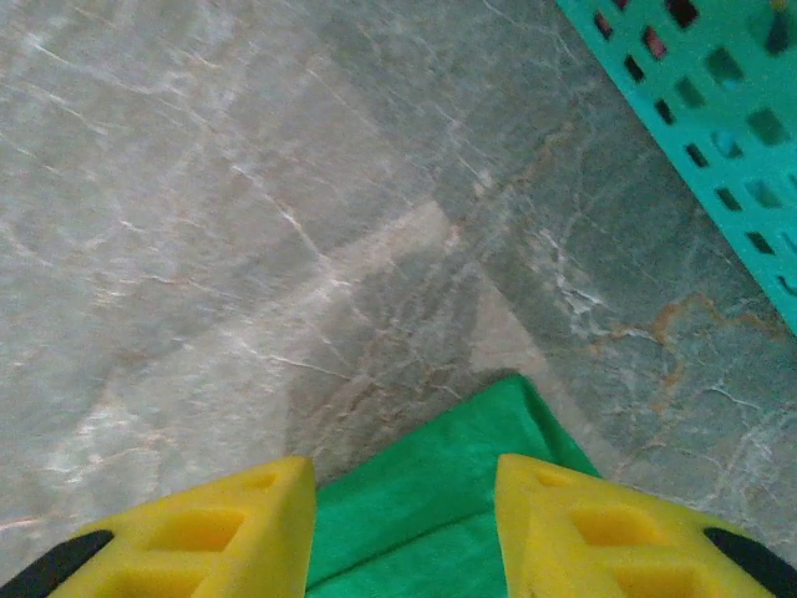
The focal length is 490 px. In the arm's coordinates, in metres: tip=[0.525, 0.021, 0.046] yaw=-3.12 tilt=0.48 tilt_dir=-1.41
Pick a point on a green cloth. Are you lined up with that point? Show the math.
Green cloth: at (405, 528)
Going straight down, the gripper lands at: (412, 443)
Offset right in the image ≈ -0.002 m
Offset up in the image ≈ -0.021 m
Image right, in the arm's axes = (cos(yaw), sin(yaw)) = (cos(-3.12), sin(-3.12)) = (-1.000, -0.022)
Image up, in the arm's axes = (-sin(yaw), cos(yaw)) = (0.022, -1.000)
Move = offset right × image right + offset up × image up = -0.002 × (-1.000, -0.022) + (-0.021) × (0.022, -1.000) = (0.002, 0.021) m
Target = tip + move = (0.525, 0.021) + (0.002, 0.021) = (0.527, 0.042) m
Length of the move = √(0.002² + 0.021²) = 0.021 m
Lined up (within 0.02 m)? 0.021 ≥ 0.02, so no
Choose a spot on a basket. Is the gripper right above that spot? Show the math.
Basket: at (704, 69)
Going straight down, the gripper lands at: (412, 443)
Offset right in the image ≈ 0.047 m
Offset up in the image ≈ 0.070 m
Image right, in the arm's axes = (cos(yaw), sin(yaw)) = (cos(-3.12), sin(-3.12)) = (-1.000, -0.022)
Image up, in the arm's axes = (-sin(yaw), cos(yaw)) = (0.022, -1.000)
Move = offset right × image right + offset up × image up = 0.047 × (-1.000, -0.022) + 0.070 × (0.022, -1.000) = (-0.045, -0.071) m
Target = tip + move = (0.525, 0.021) + (-0.045, -0.071) = (0.480, -0.050) m
Length of the move = √((-0.045)² + (-0.071)²) = 0.084 m
Lined up (within 0.02 m)? 0.084 ≥ 0.02, so no
